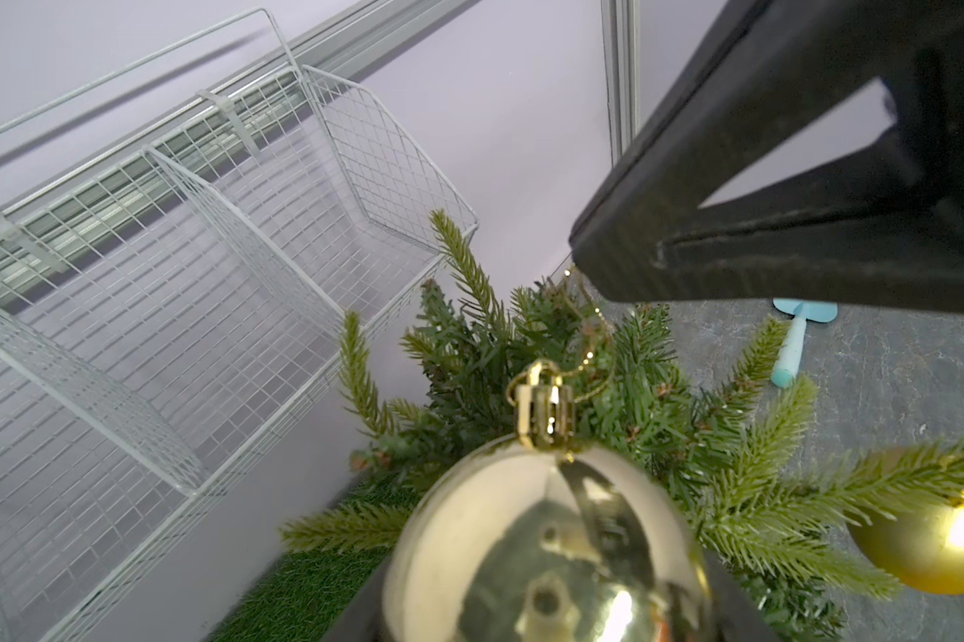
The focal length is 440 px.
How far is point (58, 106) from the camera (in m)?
0.258
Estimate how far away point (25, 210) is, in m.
0.253
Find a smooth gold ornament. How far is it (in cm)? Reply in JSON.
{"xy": [547, 610], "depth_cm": 6.2}
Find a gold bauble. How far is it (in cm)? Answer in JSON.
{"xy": [946, 548], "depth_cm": 17.8}
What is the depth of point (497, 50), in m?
0.492
